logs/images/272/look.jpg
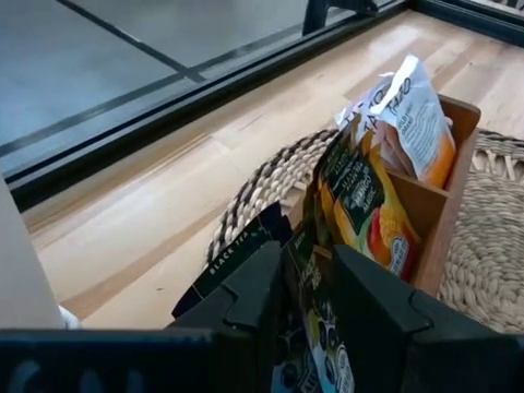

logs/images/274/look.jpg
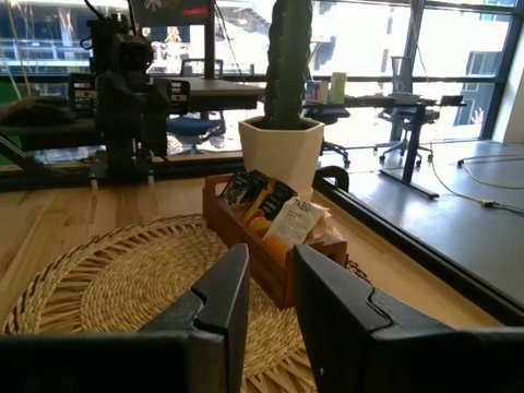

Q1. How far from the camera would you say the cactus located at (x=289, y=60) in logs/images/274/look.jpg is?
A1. 56.7 centimeters

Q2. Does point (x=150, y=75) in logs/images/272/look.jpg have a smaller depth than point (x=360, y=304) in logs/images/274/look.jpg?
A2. no

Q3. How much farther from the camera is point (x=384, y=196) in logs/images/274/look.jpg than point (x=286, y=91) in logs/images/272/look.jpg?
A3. 261.0 centimeters

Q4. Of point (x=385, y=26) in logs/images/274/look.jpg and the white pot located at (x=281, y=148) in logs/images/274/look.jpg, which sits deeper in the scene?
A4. point (x=385, y=26) in logs/images/274/look.jpg

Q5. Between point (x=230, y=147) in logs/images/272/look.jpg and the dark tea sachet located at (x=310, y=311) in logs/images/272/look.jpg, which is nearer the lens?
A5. the dark tea sachet located at (x=310, y=311) in logs/images/272/look.jpg

